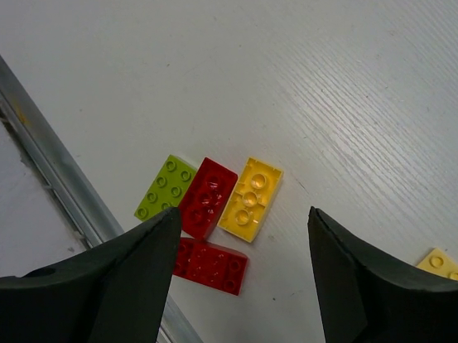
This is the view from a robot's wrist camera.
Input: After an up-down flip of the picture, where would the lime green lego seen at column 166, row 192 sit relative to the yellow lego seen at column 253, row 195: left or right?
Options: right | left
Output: left
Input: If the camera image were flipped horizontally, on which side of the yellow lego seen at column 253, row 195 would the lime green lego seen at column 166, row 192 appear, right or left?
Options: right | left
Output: right
